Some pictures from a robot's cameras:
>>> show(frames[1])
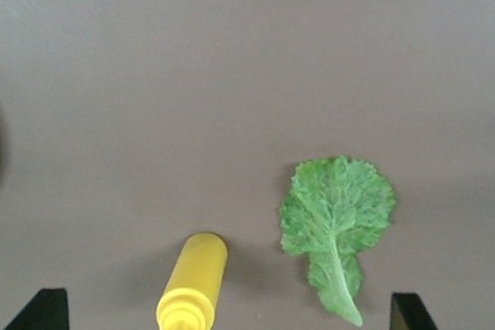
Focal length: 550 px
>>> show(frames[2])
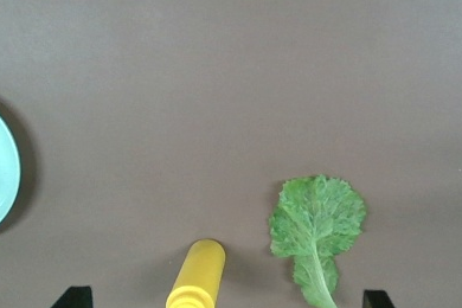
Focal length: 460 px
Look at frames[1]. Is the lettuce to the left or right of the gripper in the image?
Right.
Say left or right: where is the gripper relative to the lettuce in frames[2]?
Left.
